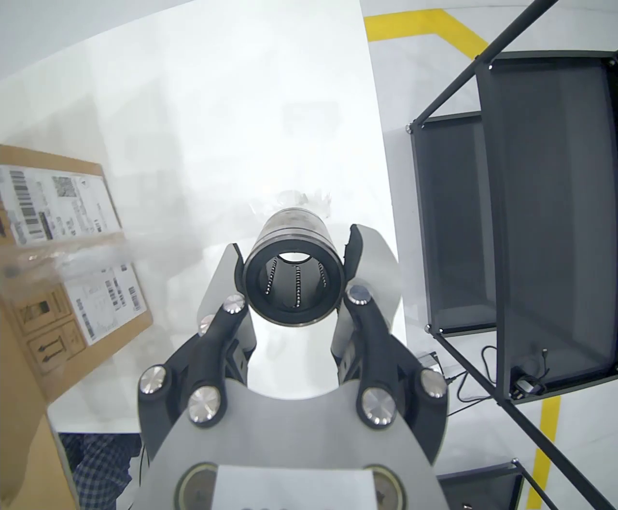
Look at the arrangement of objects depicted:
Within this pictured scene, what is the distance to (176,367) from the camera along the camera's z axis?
0.077 metres

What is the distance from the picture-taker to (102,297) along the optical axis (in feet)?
0.860

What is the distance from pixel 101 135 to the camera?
299 mm

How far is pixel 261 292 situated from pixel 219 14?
1.191 ft

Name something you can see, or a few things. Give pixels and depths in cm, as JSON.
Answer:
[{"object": "metal cylindrical bearing", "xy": [293, 271], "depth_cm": 14.4}]

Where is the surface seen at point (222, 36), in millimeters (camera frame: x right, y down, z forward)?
(-96, -267, 273)

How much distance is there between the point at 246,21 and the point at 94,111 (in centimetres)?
23.5

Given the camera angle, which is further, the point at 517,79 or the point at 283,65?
the point at 517,79

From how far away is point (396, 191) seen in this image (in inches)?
36.11

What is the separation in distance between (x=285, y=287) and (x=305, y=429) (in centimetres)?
7.8

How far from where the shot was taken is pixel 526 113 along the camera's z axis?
0.462 m

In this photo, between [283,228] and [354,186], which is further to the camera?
[354,186]

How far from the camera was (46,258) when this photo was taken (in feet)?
0.687

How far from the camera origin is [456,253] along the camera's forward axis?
85.7cm

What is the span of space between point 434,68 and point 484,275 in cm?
84.3

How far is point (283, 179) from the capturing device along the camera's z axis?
29.7cm

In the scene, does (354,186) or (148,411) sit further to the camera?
(354,186)

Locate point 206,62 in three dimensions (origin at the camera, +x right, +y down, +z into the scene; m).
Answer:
(-0.118, -0.237, 0.279)
